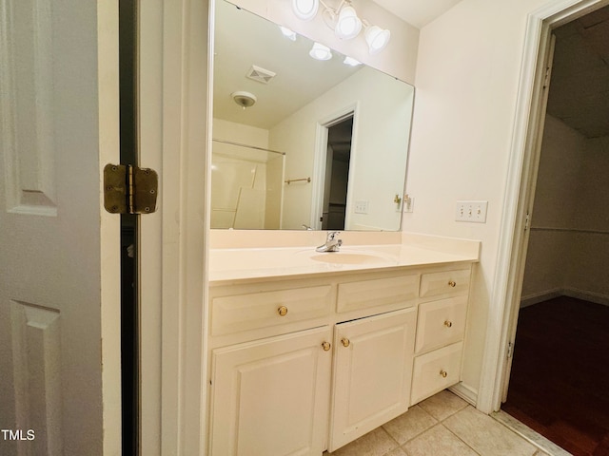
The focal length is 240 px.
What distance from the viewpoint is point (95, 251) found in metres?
0.39

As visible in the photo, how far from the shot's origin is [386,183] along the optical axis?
1581 millimetres

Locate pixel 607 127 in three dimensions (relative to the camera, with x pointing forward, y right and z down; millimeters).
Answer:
(2609, 3325, -1101)

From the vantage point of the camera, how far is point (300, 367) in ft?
2.52

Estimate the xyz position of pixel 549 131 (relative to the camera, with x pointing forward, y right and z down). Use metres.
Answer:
(2.50, 2.58, -1.02)

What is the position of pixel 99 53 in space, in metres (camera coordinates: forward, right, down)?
(0.36, -0.31, -0.26)

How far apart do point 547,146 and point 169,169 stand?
3584mm

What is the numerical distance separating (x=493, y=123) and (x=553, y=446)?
1.46m

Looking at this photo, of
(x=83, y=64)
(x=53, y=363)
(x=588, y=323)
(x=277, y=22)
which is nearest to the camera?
(x=83, y=64)

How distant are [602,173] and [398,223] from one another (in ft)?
10.5

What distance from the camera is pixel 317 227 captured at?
4.60ft

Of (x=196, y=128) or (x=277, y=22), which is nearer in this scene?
(x=196, y=128)

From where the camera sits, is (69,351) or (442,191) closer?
(69,351)

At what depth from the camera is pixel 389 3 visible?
4.39ft

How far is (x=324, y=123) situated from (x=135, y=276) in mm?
1271

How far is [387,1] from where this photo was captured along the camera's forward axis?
1326 millimetres

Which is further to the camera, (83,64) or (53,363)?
(53,363)

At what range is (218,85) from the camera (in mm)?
1083

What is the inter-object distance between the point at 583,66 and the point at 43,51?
2818 mm

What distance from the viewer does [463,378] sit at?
4.21ft

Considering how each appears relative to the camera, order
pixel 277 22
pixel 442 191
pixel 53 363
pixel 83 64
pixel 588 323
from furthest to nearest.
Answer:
pixel 588 323 → pixel 442 191 → pixel 277 22 → pixel 53 363 → pixel 83 64

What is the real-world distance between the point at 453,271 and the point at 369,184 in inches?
27.4

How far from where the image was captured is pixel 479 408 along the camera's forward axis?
1.20 metres
